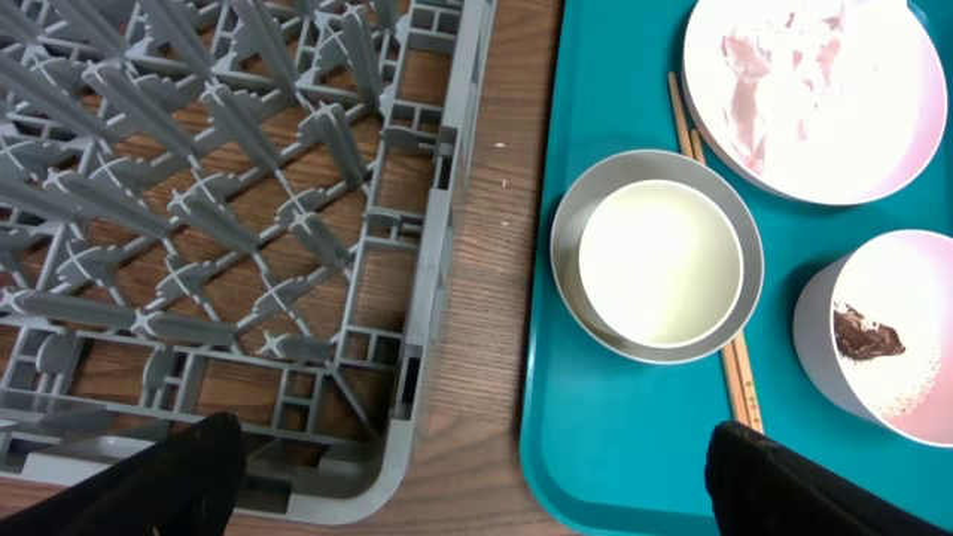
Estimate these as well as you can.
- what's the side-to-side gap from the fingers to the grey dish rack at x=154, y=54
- Close to 20.1 cm left.
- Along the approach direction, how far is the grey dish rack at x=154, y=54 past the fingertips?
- Roughly 25.4 cm ahead of the tips.
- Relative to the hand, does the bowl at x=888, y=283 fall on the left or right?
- That's right.
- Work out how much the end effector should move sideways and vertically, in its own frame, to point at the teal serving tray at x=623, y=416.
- You'd move 8.8 cm right and 13.6 cm down.
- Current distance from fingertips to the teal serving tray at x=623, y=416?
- Something like 22.3 cm.
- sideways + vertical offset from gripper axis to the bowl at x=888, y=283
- The gripper should go 26.1 cm right and 7.0 cm down.
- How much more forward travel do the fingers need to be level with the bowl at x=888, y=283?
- I'd say 20.0 cm.
